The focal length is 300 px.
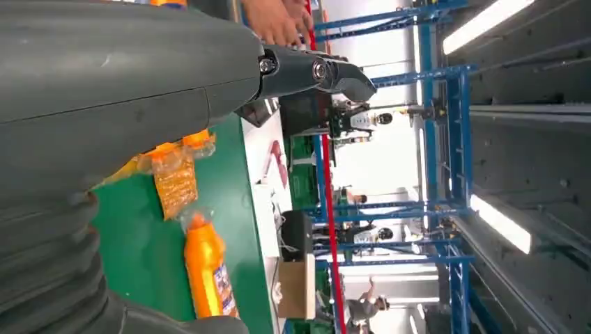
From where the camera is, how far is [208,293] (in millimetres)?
523
